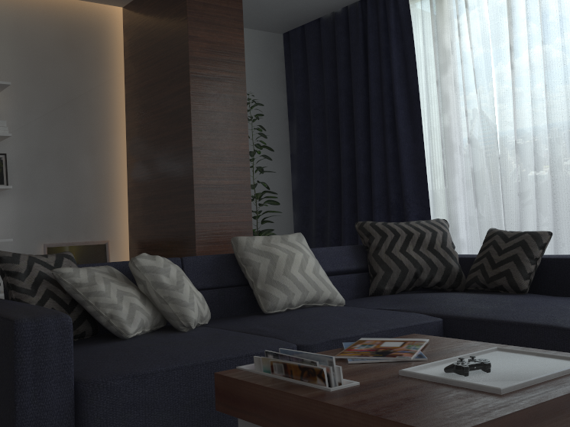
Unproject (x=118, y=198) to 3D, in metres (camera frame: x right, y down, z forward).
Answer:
(-1.33, -0.12, 5.36)

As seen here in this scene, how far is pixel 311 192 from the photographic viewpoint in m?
6.08

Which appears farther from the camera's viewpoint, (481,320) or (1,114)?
(1,114)

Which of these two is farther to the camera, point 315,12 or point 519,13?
point 315,12

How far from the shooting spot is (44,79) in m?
5.04

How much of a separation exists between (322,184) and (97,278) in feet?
11.1

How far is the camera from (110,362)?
225cm

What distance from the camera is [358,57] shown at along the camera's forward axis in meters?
5.46

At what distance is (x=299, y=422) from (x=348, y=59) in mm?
4460

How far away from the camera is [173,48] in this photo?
4633 millimetres

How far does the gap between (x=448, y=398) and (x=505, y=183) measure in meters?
3.29

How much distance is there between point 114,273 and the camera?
2886 mm

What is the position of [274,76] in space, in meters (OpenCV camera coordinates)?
(-0.10, -1.28, 6.20)

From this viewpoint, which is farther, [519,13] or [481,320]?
[519,13]

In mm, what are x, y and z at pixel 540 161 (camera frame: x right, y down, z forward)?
(1639, -334, 4316)

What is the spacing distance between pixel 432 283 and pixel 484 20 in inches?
76.9

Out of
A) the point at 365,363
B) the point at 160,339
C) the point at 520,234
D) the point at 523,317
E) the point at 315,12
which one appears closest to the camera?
the point at 365,363

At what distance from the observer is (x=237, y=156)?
4666mm

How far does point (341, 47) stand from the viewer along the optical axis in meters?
5.63

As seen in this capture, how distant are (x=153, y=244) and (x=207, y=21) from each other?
164 centimetres

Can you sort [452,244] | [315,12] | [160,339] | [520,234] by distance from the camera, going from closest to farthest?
[160,339] → [520,234] → [452,244] → [315,12]

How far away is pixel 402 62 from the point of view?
5162 millimetres

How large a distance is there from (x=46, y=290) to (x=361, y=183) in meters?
3.24
